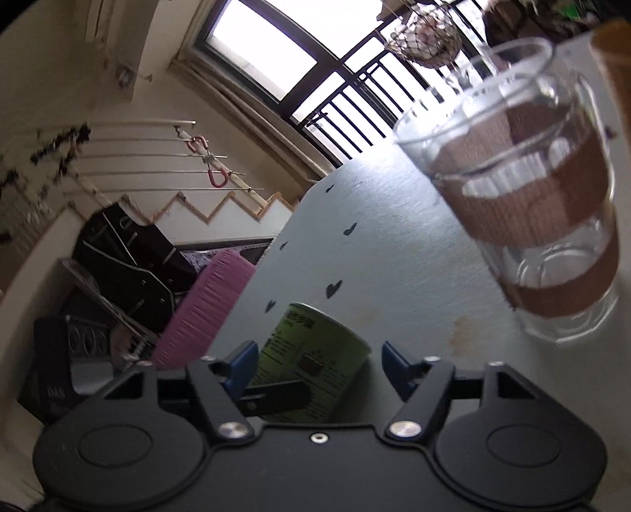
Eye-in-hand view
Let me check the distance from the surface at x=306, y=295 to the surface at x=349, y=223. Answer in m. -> Straight line: 0.134 m.
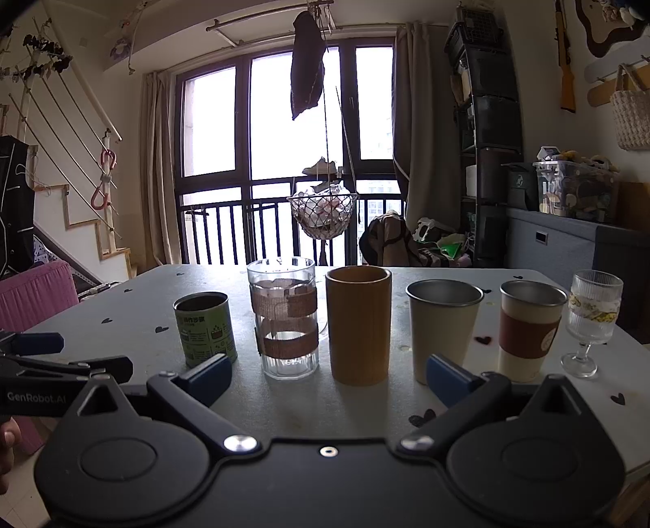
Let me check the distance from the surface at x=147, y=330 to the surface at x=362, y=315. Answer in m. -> Straight line: 0.381 m.
